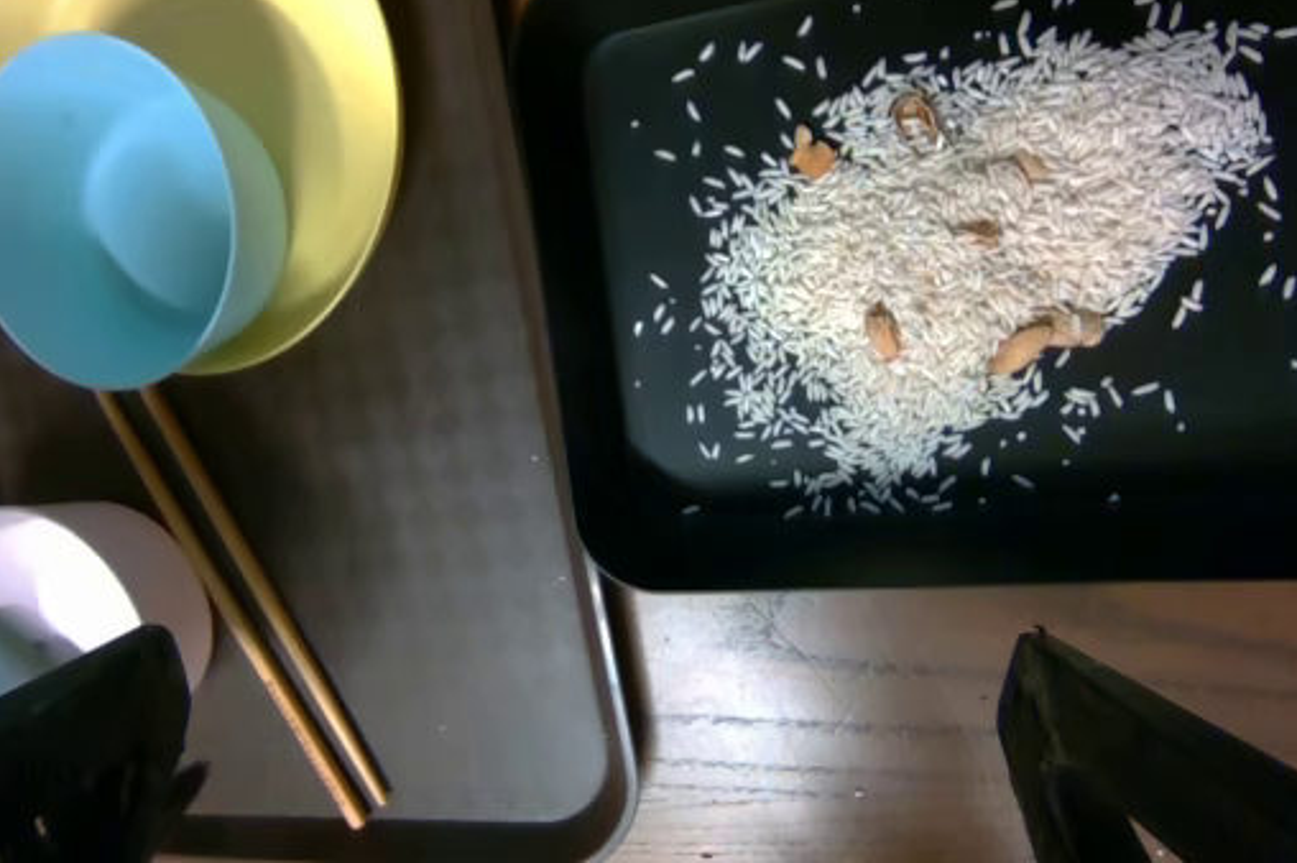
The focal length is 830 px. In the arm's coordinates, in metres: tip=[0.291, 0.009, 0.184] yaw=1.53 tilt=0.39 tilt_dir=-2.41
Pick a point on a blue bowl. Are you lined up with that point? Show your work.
Blue bowl: pixel (116, 182)
Spot straight below the gripper: (743, 420)
Error right in the picture: about -0.249 m
Error up in the picture: about 0.084 m
Picture right, in the arm's axes = (cos(yaw), sin(yaw)) = (cos(1.53), sin(1.53)) = (0.041, 0.999)
Picture up, in the arm's axes = (-sin(yaw), cos(yaw)) = (-0.999, 0.041)
Move = error right * picture right + error up * picture up = -0.249 * (0.041, 0.999) + 0.084 * (-0.999, 0.041) = (-0.094, -0.245) m
Goal = tip + move = (0.291, 0.009) + (-0.094, -0.245) = (0.197, -0.236) m
Length of the move = sqrt((-0.094)^2 + (-0.245)^2) = 0.262 m
Lined up (within 0.02 m)? 0.262 >= 0.02, so no
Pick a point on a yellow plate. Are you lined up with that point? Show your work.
Yellow plate: pixel (259, 19)
Spot straight below the gripper: (743, 420)
Error right in the picture: about -0.179 m
Error up in the picture: about 0.141 m
Picture right, in the arm's axes = (cos(yaw), sin(yaw)) = (cos(1.53), sin(1.53)) = (0.041, 0.999)
Picture up, in the arm's axes = (-sin(yaw), cos(yaw)) = (-0.999, 0.041)
Move = error right * picture right + error up * picture up = -0.179 * (0.041, 0.999) + 0.141 * (-0.999, 0.041) = (-0.148, -0.173) m
Goal = tip + move = (0.291, 0.009) + (-0.148, -0.173) = (0.143, -0.164) m
Length of the move = sqrt((-0.148)^2 + (-0.173)^2) = 0.228 m
Lined up (within 0.02 m)? 0.228 >= 0.02, so no
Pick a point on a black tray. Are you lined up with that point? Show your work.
Black tray: pixel (1280, 476)
Spot straight below the gripper: (743, 420)
Error right in the picture: about 0.155 m
Error up in the picture: about -0.008 m
Picture right, in the arm's axes = (cos(yaw), sin(yaw)) = (cos(1.53), sin(1.53)) = (0.041, 0.999)
Picture up, in the arm's axes = (-sin(yaw), cos(yaw)) = (-0.999, 0.041)
Move = error right * picture right + error up * picture up = 0.155 * (0.041, 0.999) + (-0.008) * (-0.999, 0.041) = (0.014, 0.155) m
Goal = tip + move = (0.291, 0.009) + (0.014, 0.155) = (0.305, 0.164) m
Length of the move = sqrt(0.014^2 + 0.155^2) = 0.156 m
Lined up (within 0.02 m)? 0.156 >= 0.02, so no
